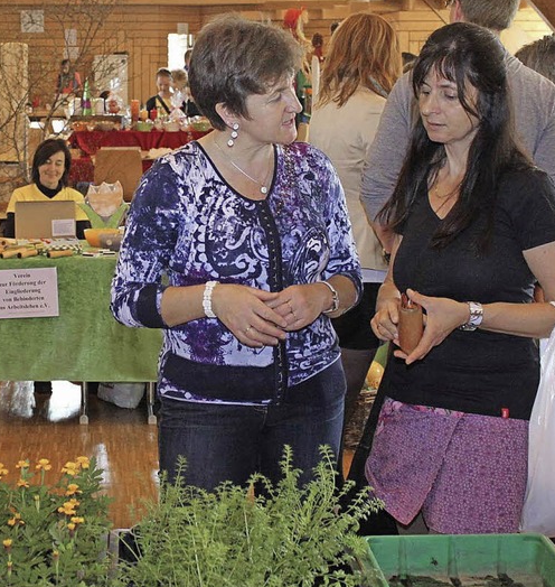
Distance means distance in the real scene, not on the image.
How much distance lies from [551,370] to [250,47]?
0.78m

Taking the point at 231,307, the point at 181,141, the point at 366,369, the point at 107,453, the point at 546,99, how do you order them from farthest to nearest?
the point at 181,141, the point at 107,453, the point at 366,369, the point at 546,99, the point at 231,307

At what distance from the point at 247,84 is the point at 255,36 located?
8cm

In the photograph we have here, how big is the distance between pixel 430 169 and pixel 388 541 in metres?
0.80

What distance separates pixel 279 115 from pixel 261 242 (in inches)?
8.7

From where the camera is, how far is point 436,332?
205cm

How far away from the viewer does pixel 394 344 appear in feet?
7.57

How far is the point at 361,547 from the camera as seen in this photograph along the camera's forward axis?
5.20ft

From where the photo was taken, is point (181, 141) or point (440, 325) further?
point (181, 141)

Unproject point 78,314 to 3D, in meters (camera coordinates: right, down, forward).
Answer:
(-0.86, 0.09, 5.30)

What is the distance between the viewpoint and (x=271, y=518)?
1638 mm

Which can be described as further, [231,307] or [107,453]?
[107,453]

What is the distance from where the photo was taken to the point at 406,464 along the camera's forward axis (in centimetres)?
222

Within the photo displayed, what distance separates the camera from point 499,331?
214cm

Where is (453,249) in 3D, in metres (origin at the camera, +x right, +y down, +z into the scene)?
(0.31, -0.08, 2.16)

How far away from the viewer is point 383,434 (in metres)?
2.27

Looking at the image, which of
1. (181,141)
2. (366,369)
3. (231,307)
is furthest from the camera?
(181,141)

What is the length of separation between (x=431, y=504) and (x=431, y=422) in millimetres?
150

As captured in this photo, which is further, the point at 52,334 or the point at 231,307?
the point at 52,334

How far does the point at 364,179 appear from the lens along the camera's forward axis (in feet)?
9.74

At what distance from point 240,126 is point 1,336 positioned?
3.43 meters

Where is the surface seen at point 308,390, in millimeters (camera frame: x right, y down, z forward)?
(55, 173, 2178)

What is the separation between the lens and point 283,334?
207 cm
